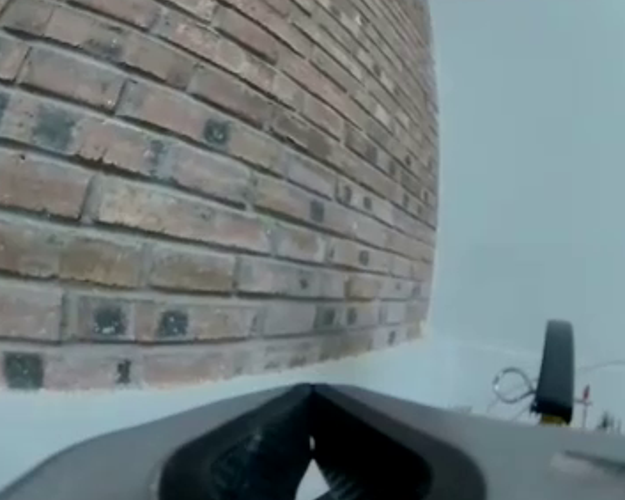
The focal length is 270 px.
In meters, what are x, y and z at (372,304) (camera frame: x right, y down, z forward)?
(0.131, 0.117, 0.565)

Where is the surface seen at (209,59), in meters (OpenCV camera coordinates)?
(-0.128, -0.244, 0.285)

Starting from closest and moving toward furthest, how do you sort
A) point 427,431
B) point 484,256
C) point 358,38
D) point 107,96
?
point 427,431
point 107,96
point 358,38
point 484,256

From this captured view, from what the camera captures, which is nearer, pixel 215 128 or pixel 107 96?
pixel 107 96

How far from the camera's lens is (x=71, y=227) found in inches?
7.74

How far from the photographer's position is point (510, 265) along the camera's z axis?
26.89 inches

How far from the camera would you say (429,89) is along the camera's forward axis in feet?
2.66

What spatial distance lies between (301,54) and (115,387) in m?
0.54

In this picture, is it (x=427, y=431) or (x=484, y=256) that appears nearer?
(x=427, y=431)

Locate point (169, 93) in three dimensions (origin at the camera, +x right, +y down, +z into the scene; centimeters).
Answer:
(-16.1, -18.0, 25.5)

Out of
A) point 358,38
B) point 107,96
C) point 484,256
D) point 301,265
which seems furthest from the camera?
point 484,256

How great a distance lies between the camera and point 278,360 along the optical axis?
384mm

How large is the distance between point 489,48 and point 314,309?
112.1 centimetres

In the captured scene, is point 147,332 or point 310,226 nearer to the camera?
point 147,332

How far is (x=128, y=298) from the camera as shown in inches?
9.35

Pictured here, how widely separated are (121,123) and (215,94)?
0.401 ft

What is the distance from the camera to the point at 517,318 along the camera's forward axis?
64.5 centimetres

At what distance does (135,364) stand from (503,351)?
85.4 centimetres

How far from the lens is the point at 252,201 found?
1.127 ft

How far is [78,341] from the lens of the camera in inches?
7.87

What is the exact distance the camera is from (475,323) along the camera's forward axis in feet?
2.35

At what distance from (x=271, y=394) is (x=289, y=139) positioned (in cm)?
36.7

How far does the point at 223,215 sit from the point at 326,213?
0.19 meters
